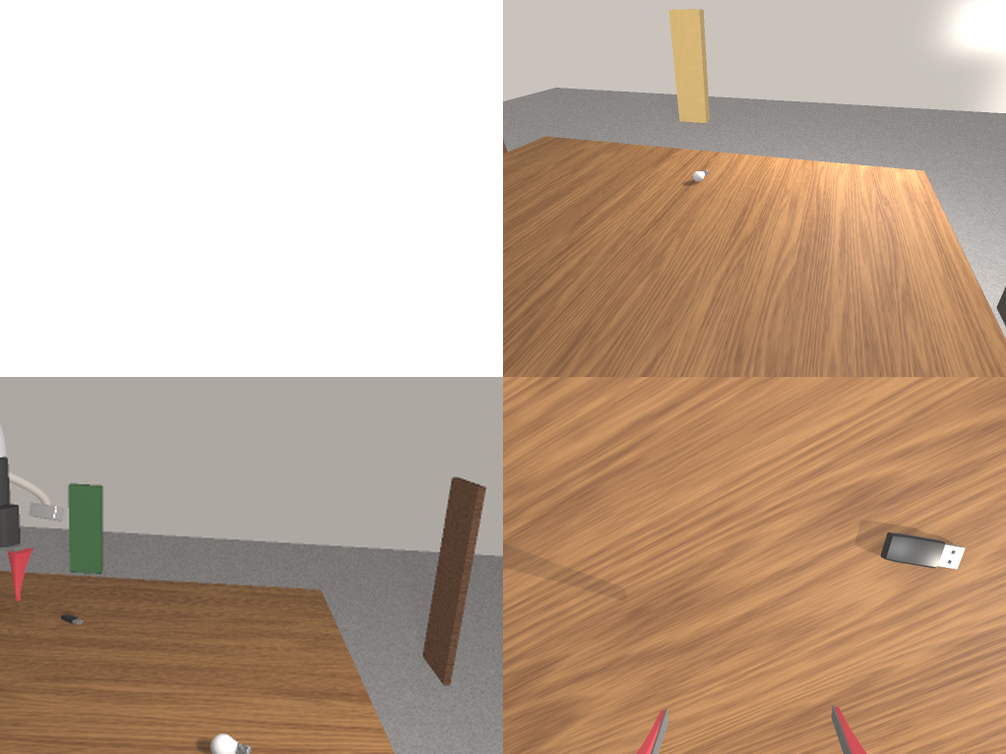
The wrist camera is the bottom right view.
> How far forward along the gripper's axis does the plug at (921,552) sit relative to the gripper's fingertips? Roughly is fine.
4 centimeters
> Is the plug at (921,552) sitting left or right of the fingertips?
Right
